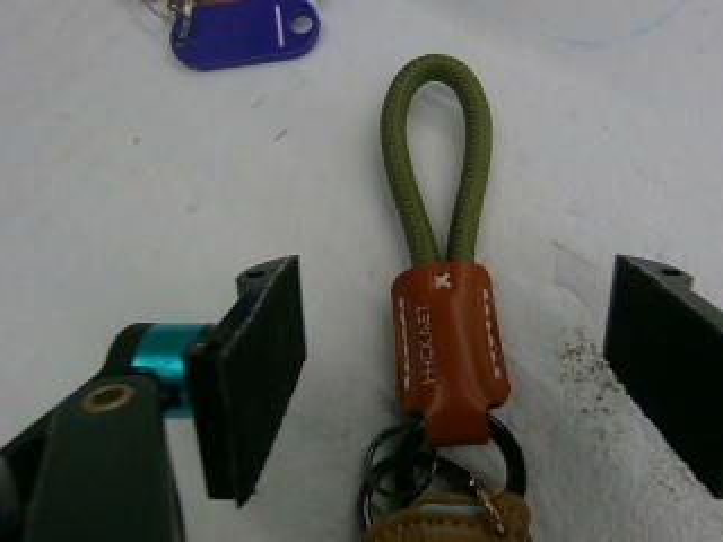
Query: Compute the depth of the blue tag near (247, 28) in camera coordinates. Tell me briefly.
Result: 6.2 inches or so.
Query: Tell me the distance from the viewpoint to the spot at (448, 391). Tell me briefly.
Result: Roughly 4.0 inches from the viewpoint.
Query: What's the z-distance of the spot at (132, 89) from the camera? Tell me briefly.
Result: 6.4 inches from the camera.
